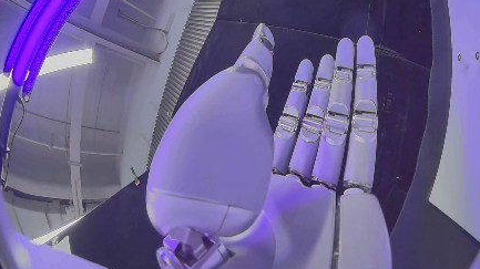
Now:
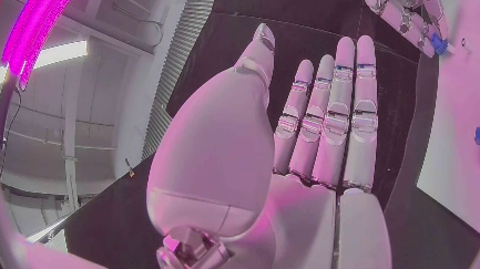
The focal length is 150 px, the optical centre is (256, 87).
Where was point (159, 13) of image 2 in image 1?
[164, 21]
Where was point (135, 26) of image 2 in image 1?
[141, 33]
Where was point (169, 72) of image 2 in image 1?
[174, 79]
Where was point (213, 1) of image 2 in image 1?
[218, 8]
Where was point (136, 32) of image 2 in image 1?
[142, 40]
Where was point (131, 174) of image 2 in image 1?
[136, 182]
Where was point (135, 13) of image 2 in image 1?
[141, 21]
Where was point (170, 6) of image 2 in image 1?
[175, 13]
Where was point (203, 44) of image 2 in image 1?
[208, 52]
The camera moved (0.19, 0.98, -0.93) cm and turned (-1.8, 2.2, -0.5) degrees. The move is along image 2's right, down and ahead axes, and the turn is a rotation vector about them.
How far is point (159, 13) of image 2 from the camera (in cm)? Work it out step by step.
In image 1: (164, 21)
Lens distortion: too large to triangulate
Depth by eye ≈ 142.7 cm
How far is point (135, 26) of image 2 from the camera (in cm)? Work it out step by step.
In image 1: (141, 33)
Lens distortion: too large to triangulate
Depth by eye ≈ 150.0 cm
